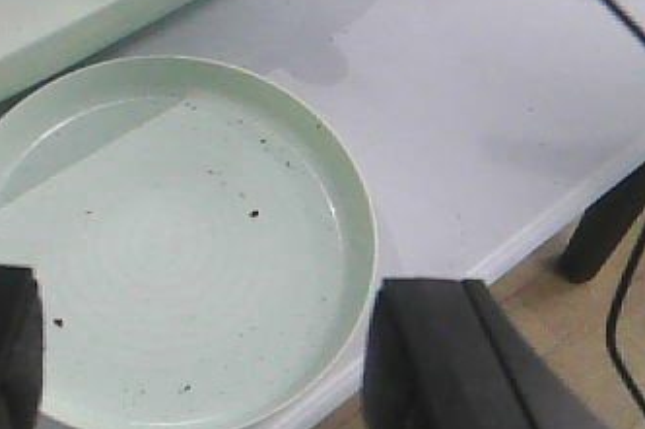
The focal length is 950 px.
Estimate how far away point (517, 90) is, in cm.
48.9
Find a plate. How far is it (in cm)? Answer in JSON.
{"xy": [183, 208], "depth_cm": 43.4}
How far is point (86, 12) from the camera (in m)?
0.427
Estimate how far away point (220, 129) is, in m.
0.459
